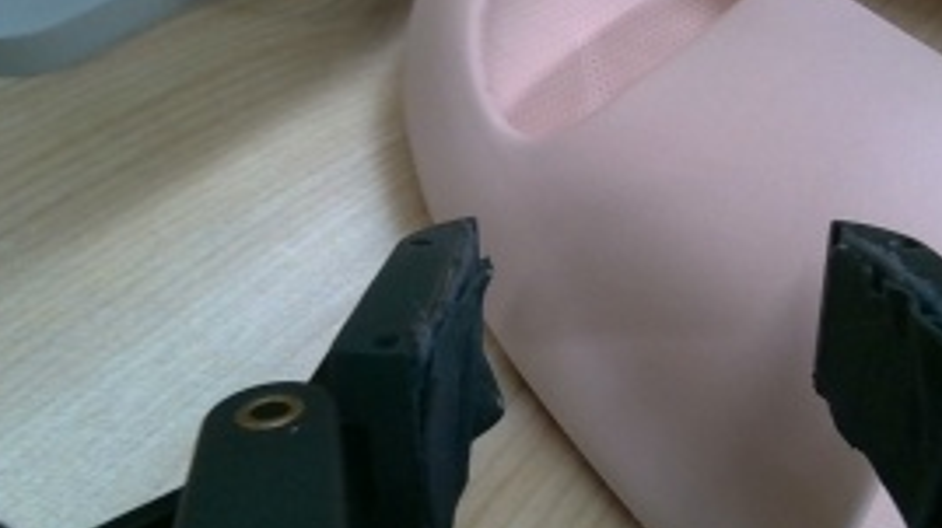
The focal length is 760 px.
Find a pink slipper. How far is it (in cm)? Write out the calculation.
Position in the image: (674, 106)
Opposite edges: (624, 501), (909, 40)
Apparent size = √((909 − 624)² + (501 − 40)²) = 542 px
Real size ≈ 10.7 cm
Depth = focal length × real size / apparent size = 760 × 10.7 / 542 = 15.0 cm
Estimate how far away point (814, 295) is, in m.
0.113
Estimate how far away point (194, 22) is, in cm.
16.9
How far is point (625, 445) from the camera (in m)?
0.148
